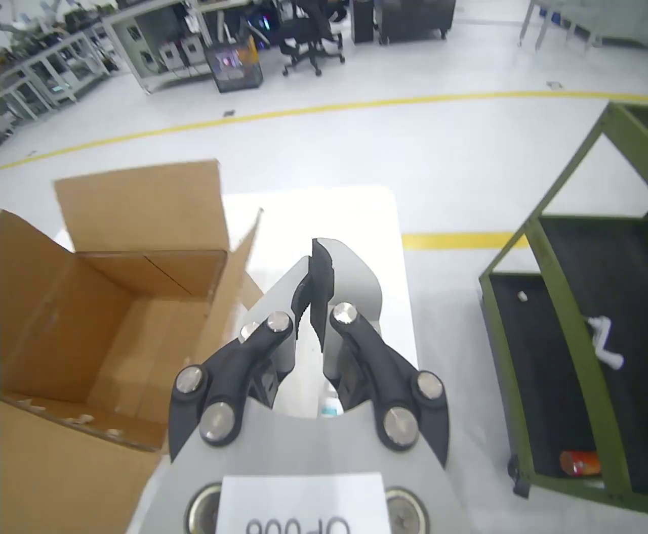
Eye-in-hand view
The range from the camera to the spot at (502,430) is 0.77m.
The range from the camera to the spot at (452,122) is 1.74m.
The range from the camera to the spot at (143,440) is 0.25m.
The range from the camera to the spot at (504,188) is 1.33m.
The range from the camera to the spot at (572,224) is 0.62m.
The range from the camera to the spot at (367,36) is 2.80m.
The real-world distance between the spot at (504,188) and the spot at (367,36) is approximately 2.80m.
